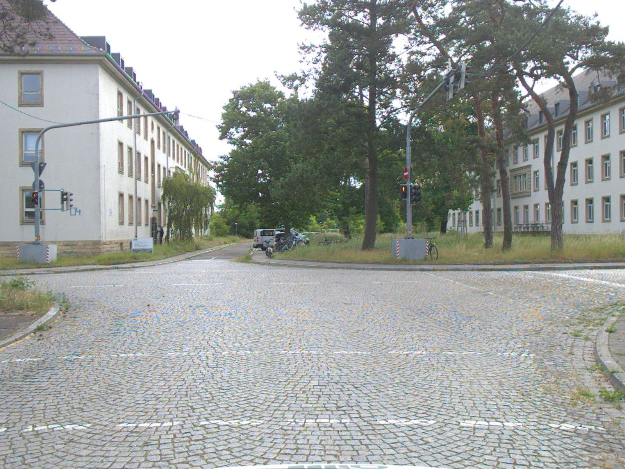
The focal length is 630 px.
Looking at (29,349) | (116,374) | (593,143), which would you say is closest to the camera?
(116,374)

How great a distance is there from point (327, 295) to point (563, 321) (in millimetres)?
5974

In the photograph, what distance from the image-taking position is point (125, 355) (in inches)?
320

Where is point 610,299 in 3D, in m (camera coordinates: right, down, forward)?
(6.96, 1.45, 14.81)

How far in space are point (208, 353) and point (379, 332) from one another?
2785mm

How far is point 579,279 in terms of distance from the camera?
19.8m

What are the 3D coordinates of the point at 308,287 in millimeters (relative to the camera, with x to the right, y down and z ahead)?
(-134, 1433, 17917)

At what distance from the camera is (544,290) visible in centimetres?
1656

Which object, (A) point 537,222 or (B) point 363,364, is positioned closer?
(B) point 363,364

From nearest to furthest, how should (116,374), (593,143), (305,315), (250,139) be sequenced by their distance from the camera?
(116,374), (305,315), (250,139), (593,143)

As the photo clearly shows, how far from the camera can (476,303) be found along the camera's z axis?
1368 cm

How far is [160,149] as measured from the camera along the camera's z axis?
5974 centimetres

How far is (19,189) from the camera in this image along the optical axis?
1536 inches

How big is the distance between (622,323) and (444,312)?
10.4ft

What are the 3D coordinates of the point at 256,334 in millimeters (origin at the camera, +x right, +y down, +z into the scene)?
(-846, 1444, 9539)

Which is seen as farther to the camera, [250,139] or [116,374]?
[250,139]

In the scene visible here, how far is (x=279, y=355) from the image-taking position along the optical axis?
26.0 ft

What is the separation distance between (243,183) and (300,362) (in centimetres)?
4144

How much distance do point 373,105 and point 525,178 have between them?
41.9 m

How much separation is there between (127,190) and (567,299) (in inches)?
1472

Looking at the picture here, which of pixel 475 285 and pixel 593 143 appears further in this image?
pixel 593 143

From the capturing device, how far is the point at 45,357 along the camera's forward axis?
826 cm

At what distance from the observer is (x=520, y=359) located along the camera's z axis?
25.6 ft
